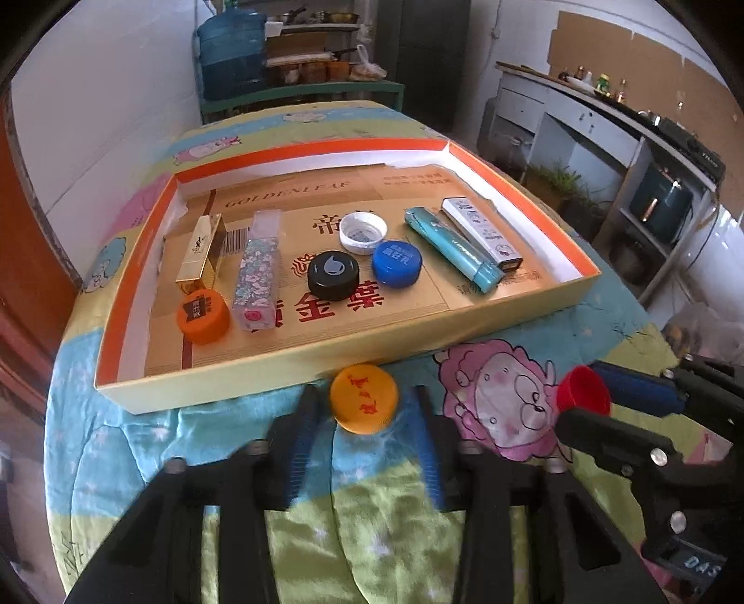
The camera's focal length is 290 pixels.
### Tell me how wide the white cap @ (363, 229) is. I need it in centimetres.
Roughly 3.0 cm.

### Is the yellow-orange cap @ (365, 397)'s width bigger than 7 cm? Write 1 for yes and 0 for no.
0

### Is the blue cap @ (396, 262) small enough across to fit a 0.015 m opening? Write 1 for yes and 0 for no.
0

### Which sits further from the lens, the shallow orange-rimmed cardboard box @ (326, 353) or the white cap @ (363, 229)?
The more distant is the white cap.

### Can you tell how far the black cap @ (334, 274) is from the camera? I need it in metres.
That's 0.152 m.

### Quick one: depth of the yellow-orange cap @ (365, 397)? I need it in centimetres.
I'd estimate 11.4 cm.

